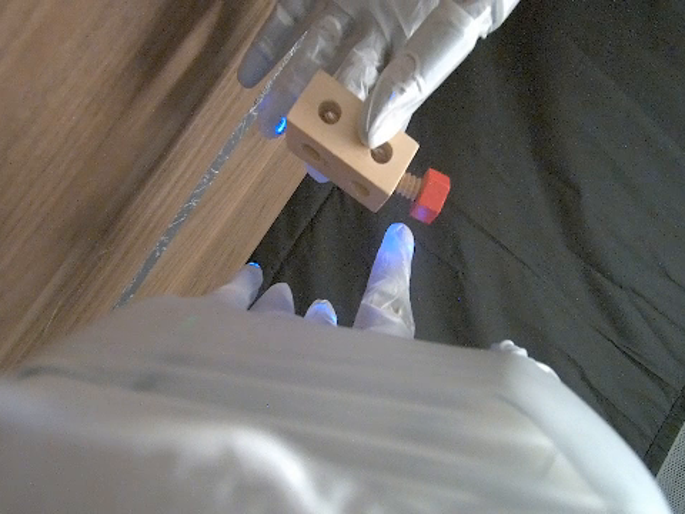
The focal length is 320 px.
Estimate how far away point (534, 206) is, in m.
0.61
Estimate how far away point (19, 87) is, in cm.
14.0
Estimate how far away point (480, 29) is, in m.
0.15
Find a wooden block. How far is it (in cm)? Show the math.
Pixel: (364, 170)
Edge pixels: (297, 103), (398, 180)
Apparent size = sqrt((398 - 297)^2 + (180 - 103)^2) = 127 px
Actual size ≈ 5.9 cm
Distance from the camera = focal length * actual size / apparent size = 320 * 5.9 / 127 = 14.9 cm
